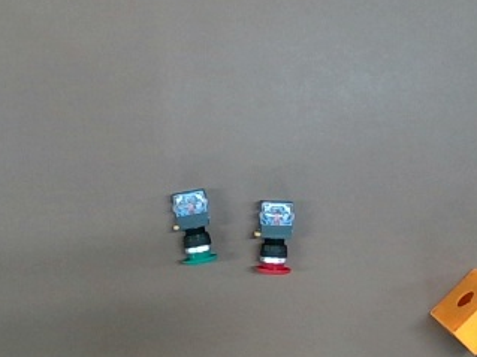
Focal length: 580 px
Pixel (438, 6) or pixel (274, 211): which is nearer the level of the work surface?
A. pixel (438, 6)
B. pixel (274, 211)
A
